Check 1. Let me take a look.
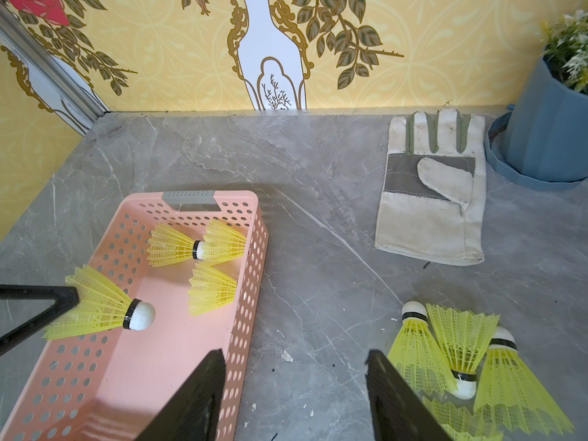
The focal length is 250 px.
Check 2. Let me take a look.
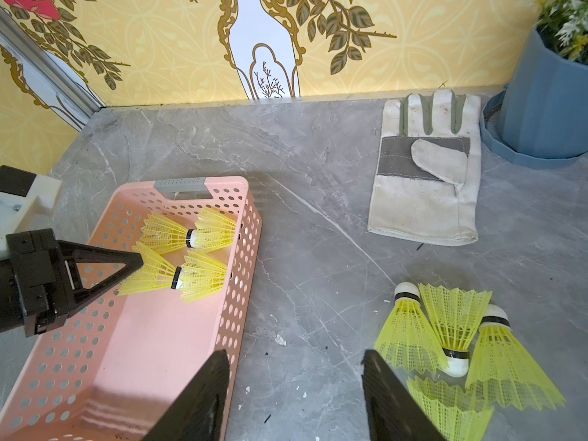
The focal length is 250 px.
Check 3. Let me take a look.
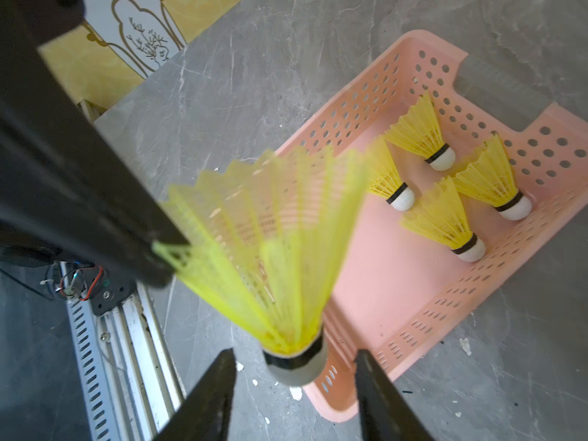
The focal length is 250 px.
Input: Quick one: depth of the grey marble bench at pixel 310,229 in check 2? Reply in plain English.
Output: The grey marble bench at pixel 310,229 in check 2 appears at a camera distance of 35.8 cm.
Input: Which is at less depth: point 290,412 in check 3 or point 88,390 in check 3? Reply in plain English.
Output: From the camera's viewpoint, the closer of point 290,412 in check 3 and point 88,390 in check 3 is point 290,412 in check 3.
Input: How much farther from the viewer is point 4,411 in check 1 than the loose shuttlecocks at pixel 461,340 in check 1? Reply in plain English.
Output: The depth gap between the loose shuttlecocks at pixel 461,340 in check 1 and the farther point 4,411 in check 1 is 8.1 cm.
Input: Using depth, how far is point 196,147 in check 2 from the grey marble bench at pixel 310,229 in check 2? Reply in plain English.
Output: The actual distance between point 196,147 in check 2 and the grey marble bench at pixel 310,229 in check 2 is close to 30.7 cm.
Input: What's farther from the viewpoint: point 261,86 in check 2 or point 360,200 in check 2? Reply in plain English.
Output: In terms of distance to the camera, between point 261,86 in check 2 and point 360,200 in check 2 the larger belongs to point 261,86 in check 2.
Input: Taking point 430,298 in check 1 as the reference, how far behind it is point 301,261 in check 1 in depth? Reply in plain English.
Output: Subtracting the depth of point 430,298 in check 1 from that of point 301,261 in check 1 gives 5.0 cm.
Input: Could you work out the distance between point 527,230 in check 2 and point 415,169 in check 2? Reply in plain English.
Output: Taking depth into account, point 527,230 in check 2 and point 415,169 in check 2 are 14.5 cm apart.
